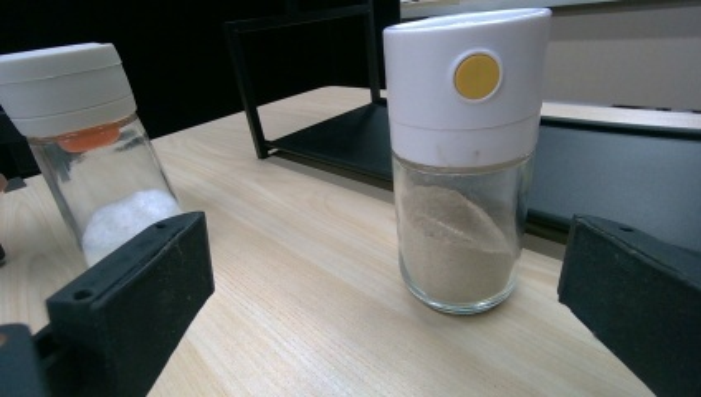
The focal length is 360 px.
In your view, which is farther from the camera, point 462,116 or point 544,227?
point 544,227

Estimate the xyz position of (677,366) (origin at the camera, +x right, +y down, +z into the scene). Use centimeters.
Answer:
(5.8, 3.0, 6.3)

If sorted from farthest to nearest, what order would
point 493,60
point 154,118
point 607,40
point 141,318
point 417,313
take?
point 607,40 → point 154,118 → point 417,313 → point 493,60 → point 141,318

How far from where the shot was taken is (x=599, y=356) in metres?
0.138

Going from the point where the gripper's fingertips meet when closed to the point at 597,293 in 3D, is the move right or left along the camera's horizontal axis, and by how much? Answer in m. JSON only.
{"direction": "right", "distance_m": 0.045}

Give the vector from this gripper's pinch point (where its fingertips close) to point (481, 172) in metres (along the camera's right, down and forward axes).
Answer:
(0.039, -0.016, 0.018)

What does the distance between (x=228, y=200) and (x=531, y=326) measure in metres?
0.236

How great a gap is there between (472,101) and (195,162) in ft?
1.136

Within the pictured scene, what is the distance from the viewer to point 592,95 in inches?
54.24

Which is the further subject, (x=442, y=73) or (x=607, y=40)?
(x=607, y=40)

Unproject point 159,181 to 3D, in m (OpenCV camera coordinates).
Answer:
(-0.110, -0.010, 0.207)

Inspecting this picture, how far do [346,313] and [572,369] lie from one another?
95 millimetres

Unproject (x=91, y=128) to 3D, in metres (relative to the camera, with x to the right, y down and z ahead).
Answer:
(-0.128, -0.035, 0.176)

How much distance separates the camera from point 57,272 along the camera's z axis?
0.779 feet

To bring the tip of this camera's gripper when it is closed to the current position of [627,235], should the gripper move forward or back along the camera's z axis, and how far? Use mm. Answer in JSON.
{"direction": "back", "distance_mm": 39}

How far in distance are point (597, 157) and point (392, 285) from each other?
198 millimetres

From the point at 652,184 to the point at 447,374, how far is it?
0.194 metres

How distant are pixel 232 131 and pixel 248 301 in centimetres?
34.6

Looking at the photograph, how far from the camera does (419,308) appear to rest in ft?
0.564

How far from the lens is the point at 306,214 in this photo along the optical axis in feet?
0.870

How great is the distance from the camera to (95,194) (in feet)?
0.607

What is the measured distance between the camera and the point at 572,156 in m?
0.276

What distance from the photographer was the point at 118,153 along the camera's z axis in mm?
187

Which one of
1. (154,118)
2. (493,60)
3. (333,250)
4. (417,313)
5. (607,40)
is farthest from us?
(607,40)

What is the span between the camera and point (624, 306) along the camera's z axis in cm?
7.1

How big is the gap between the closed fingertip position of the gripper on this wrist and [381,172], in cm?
16.4

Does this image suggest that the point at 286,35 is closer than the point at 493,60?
No
